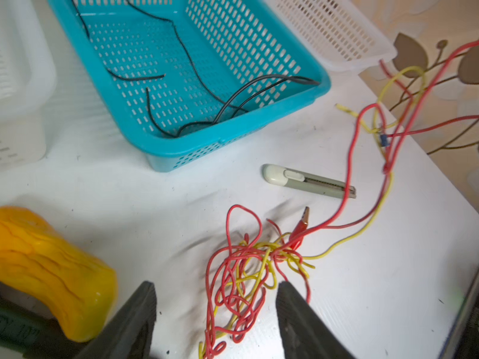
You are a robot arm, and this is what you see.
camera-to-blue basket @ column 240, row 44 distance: 32.1 cm.
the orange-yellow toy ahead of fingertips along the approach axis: 4.5 cm.
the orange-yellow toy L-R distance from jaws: 14.1 cm left.
